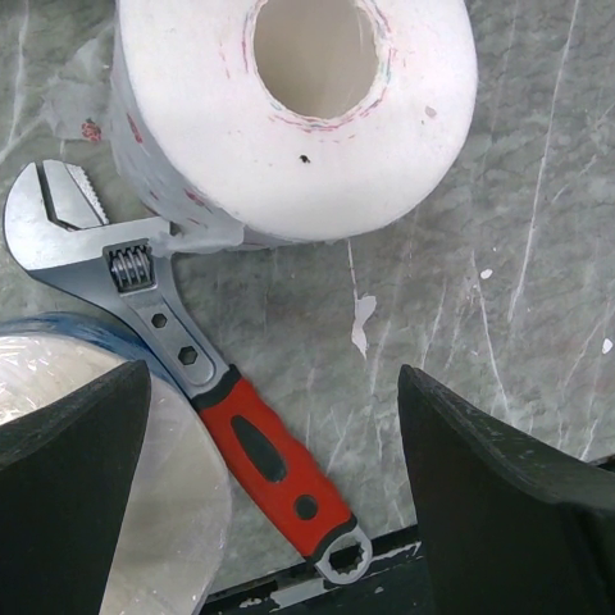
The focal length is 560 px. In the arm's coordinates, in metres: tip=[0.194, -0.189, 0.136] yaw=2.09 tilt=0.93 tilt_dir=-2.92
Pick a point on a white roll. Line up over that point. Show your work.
White roll: at (294, 114)
Spot straight below the gripper: (190, 343)
Gap right in the picture ≈ 0.009 m
Gap up in the picture ≈ 0.073 m
Picture right, in the arm's axes = (cos(yaw), sin(yaw)) = (cos(2.09), sin(2.09)) = (-0.496, 0.868)
Picture up, in the arm's axes = (-sin(yaw), cos(yaw)) = (-0.868, -0.496)
Move = gap right * picture right + gap up * picture up = 0.009 * (-0.496, 0.868) + 0.073 * (-0.868, -0.496) = (-0.068, -0.028) m
Goal = tip + move = (0.194, -0.189) + (-0.068, -0.028) = (0.126, -0.217) m
Length of the move = sqrt((-0.068)^2 + (-0.028)^2) = 0.074 m
Lined up before the move (within 0.02 m)? 0.074 >= 0.02, so no
